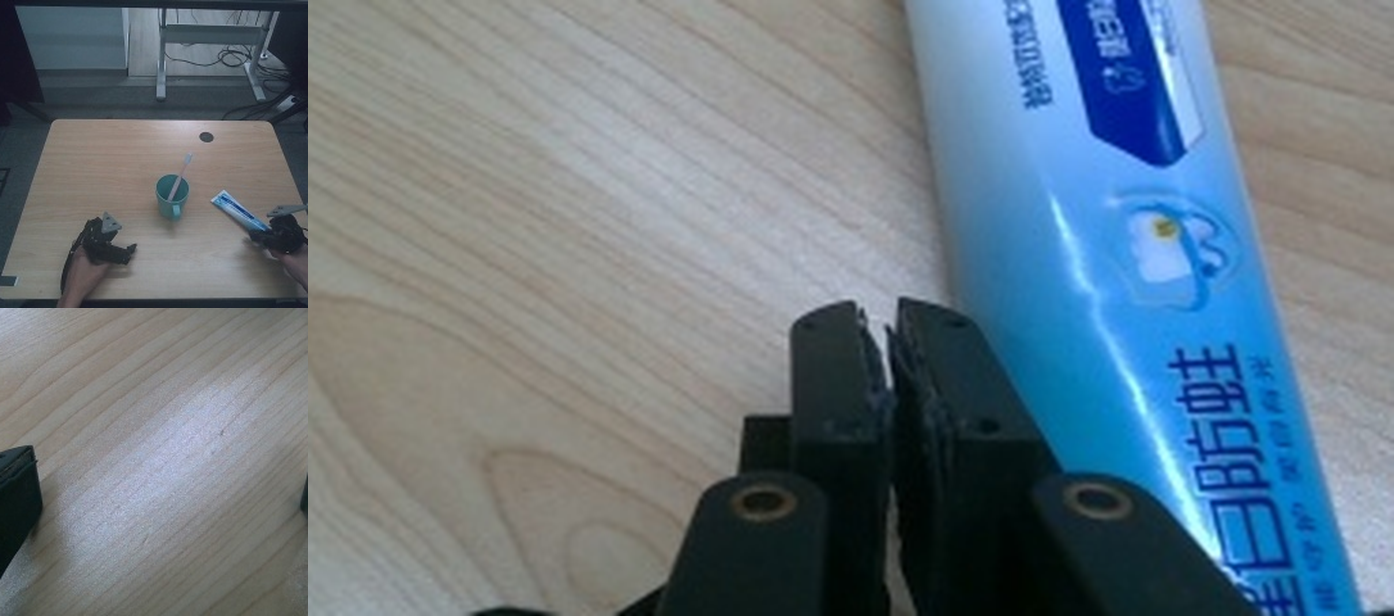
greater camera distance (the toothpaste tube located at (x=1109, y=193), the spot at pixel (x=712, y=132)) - The spot at pixel (x=712, y=132).
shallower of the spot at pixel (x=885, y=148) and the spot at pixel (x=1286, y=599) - The spot at pixel (x=1286, y=599).
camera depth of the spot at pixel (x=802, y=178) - 5.6 inches.
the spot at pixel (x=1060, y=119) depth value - 4.3 inches.
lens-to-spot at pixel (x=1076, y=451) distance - 3.5 inches.
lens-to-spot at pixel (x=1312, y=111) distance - 5.4 inches.
